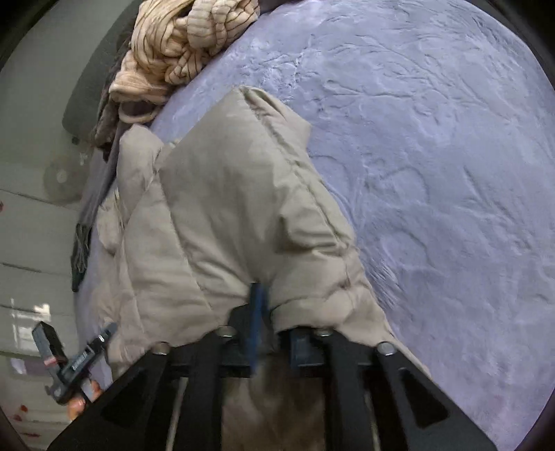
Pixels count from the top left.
Relative to the camera, the lavender bedspread near x=434, y=156 sits at a depth of 87 millimetres.
Along the camera's viewing axis, the beige quilted puffer jacket near x=243, y=208 is 110 millimetres out.
In this image, the depth of the point at x=439, y=164 is roughly 86 millimetres.
The point at x=369, y=315 lies at roughly 84 millimetres from the camera.
Going straight from the lavender bedspread near x=434, y=156 to the beige quilted puffer jacket near x=243, y=208 covers 110 millimetres.
